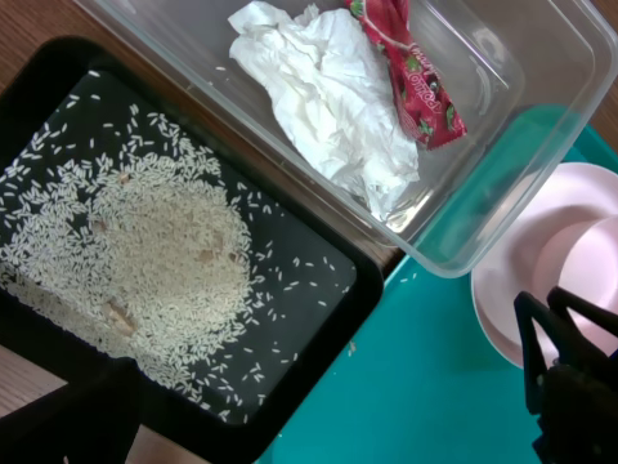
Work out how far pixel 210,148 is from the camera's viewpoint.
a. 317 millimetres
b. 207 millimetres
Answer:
a.
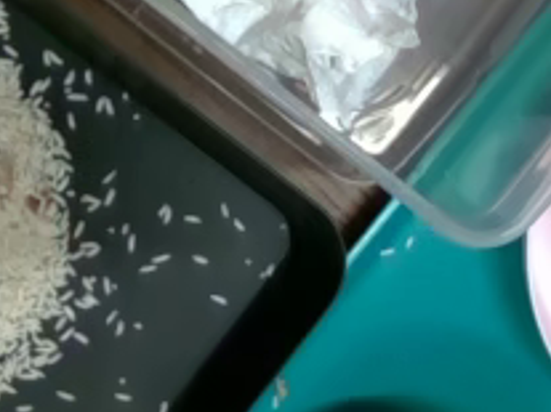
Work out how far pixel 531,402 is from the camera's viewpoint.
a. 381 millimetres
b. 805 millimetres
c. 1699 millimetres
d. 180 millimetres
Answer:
a.
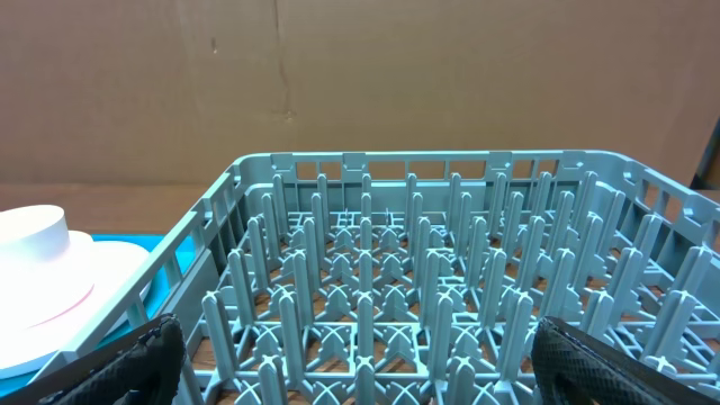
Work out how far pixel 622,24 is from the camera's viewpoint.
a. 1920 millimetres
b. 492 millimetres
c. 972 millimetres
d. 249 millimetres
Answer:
b.
